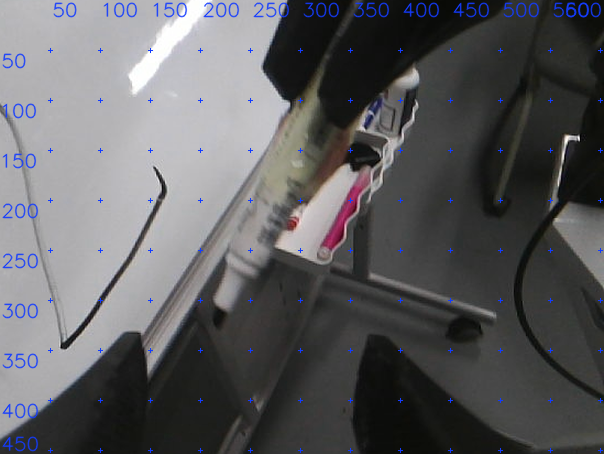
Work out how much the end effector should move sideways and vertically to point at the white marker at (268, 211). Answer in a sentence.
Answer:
Translate 0.3in right and 0.4in up.
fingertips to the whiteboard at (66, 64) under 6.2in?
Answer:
no
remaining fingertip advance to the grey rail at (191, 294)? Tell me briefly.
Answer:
8.9in in the pointing direction.
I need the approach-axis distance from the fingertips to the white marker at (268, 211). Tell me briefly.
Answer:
Around 3.0in forward.
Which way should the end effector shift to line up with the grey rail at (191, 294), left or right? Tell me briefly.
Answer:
Left, no doubt.
